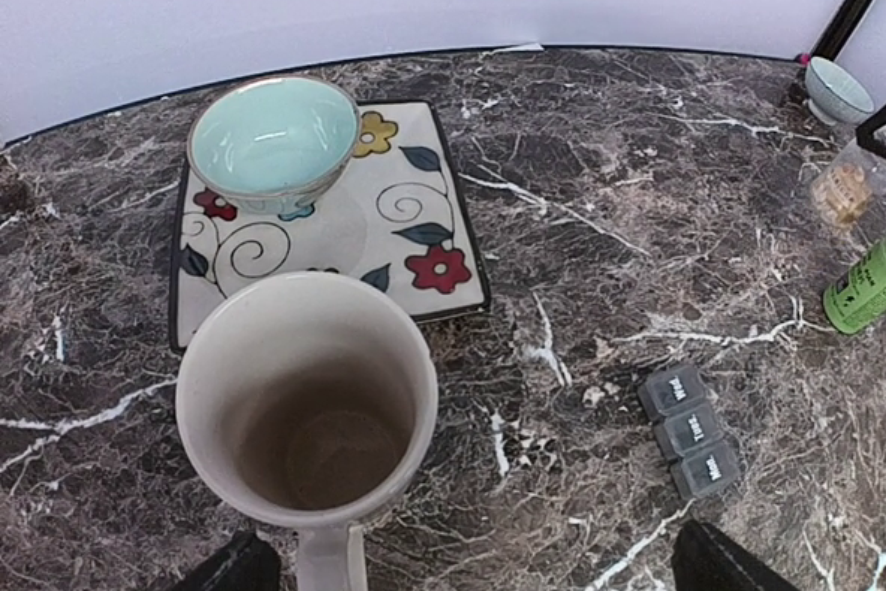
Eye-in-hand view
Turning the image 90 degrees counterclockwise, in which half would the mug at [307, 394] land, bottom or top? bottom
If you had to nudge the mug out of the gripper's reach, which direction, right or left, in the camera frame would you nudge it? left
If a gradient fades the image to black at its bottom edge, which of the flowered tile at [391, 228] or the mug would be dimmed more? the mug
